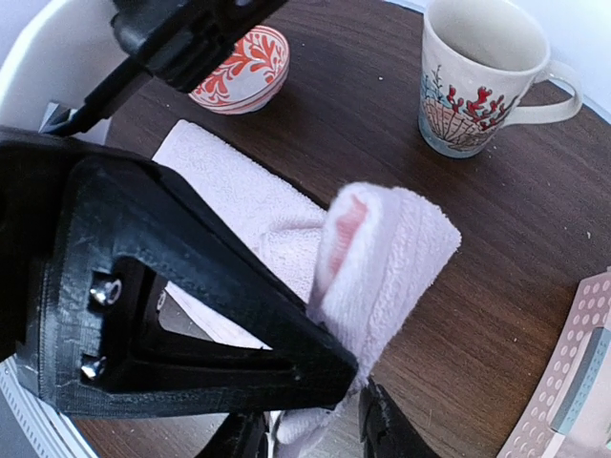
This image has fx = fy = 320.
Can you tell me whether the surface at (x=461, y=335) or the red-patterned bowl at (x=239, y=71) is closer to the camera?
The surface at (x=461, y=335)
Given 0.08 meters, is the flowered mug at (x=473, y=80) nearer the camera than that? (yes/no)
No
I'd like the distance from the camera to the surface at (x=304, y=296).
About 0.275 meters
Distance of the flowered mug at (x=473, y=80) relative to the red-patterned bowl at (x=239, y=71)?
About 0.266 meters
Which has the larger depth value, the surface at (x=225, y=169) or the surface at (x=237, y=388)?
The surface at (x=225, y=169)
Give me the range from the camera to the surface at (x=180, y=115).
About 0.363 meters
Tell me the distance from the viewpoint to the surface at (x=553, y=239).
About 0.252 meters
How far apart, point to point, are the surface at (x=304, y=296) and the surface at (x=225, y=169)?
About 0.153 meters
